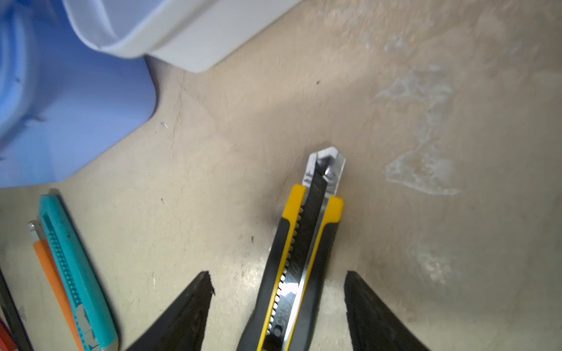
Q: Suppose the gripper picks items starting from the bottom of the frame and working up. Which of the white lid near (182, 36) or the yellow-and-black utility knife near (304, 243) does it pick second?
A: the white lid
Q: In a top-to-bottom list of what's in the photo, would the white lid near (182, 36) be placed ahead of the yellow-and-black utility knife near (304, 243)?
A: yes
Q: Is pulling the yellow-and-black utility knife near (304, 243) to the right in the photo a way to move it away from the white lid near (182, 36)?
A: yes
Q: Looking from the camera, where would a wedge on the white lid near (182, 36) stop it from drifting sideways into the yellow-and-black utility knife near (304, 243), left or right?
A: right
